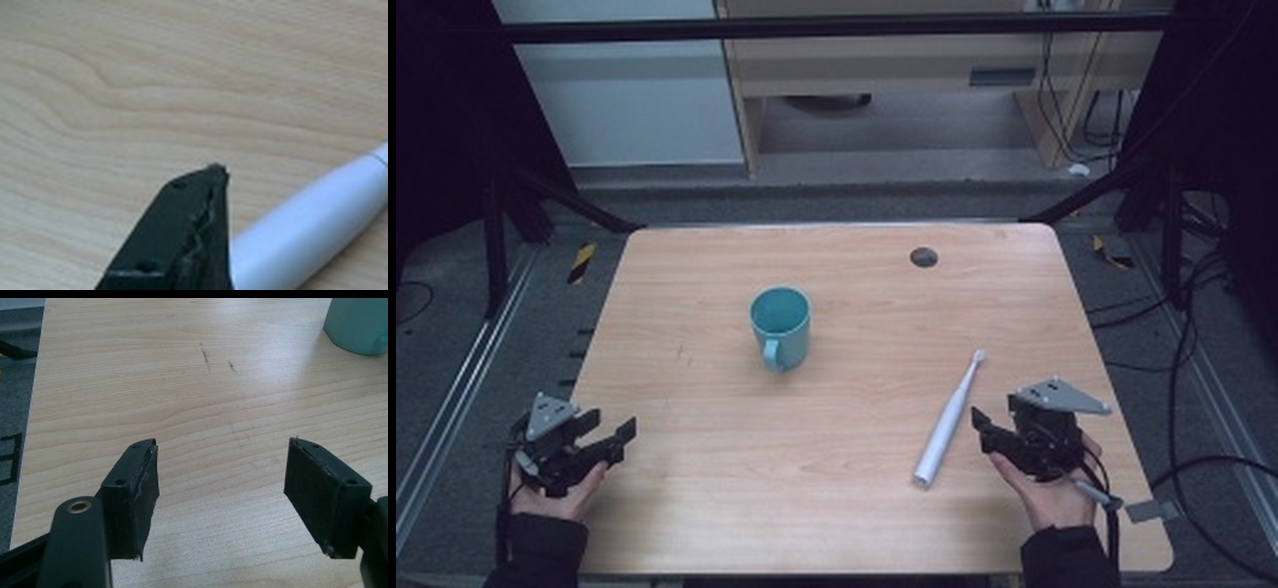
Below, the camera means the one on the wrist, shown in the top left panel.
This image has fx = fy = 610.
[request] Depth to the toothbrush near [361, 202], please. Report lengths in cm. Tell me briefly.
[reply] The distance between the lens and the toothbrush near [361, 202] is 19.1 centimetres.
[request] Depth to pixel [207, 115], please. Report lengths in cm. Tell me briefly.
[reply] The distance between the lens and pixel [207, 115] is 25.0 centimetres.
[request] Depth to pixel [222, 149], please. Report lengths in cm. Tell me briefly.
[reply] The distance between the lens and pixel [222, 149] is 23.7 centimetres.
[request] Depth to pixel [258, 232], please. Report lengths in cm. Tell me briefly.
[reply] The distance between the lens and pixel [258, 232] is 18.8 centimetres.
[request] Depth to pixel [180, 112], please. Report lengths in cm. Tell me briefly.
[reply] The distance between the lens and pixel [180, 112] is 25.4 centimetres.
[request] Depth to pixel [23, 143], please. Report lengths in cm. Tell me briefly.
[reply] The distance between the lens and pixel [23, 143] is 26.1 centimetres.
